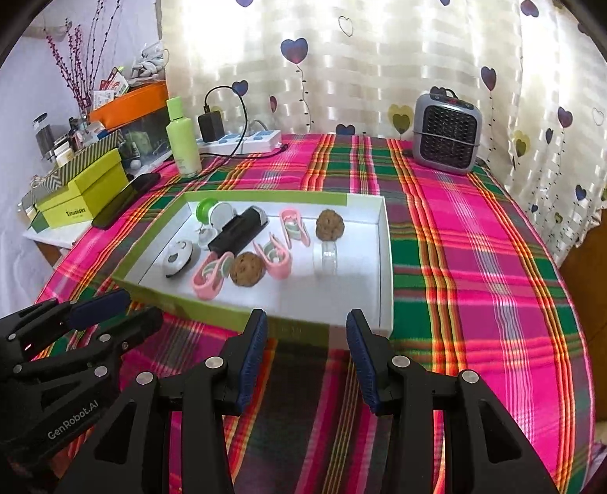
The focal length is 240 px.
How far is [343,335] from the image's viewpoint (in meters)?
0.14

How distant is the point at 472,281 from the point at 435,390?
0.17m

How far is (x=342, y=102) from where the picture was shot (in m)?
0.47

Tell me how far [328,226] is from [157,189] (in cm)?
33.7

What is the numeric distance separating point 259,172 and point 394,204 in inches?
8.20

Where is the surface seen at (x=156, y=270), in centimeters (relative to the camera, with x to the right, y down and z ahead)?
(-15.7, 2.4, 22.0)

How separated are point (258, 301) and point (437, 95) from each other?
391mm

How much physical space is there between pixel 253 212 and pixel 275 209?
0.091 feet

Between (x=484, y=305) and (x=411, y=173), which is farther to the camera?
(x=411, y=173)

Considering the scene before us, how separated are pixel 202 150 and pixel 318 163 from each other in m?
0.26

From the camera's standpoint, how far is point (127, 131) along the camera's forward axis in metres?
0.44

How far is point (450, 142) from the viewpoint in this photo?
0.31 meters

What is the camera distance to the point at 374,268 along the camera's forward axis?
0.669ft

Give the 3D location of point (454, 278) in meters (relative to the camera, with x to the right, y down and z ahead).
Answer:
(0.138, 0.028, 0.187)

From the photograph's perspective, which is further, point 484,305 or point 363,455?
point 484,305

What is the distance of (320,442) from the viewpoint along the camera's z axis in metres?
0.11

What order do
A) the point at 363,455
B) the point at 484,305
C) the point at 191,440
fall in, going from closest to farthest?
1. the point at 191,440
2. the point at 363,455
3. the point at 484,305

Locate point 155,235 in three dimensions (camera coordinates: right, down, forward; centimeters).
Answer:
(-16.4, -1.4, 23.0)

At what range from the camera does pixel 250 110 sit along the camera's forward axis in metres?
0.55

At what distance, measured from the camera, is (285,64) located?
42.4 centimetres

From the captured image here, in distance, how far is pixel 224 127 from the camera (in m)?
0.57

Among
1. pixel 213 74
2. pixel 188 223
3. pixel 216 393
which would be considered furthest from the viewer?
pixel 213 74

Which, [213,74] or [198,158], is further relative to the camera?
[213,74]
